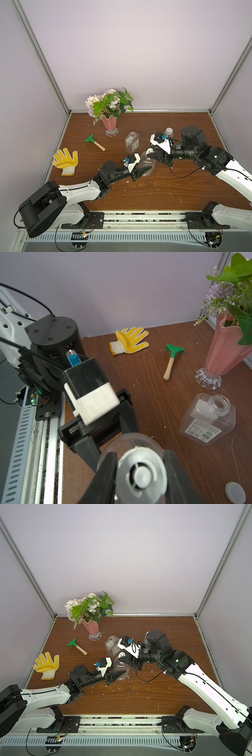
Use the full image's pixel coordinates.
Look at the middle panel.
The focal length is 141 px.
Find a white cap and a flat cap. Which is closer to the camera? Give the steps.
White cap: at (140, 472), depth ≈ 7.2 cm
Flat cap: at (235, 491), depth ≈ 33.4 cm
Depths: 7.2 < 33.4
Answer: white cap
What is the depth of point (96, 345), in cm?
62.6
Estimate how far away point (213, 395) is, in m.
0.49
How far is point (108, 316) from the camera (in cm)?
65.6
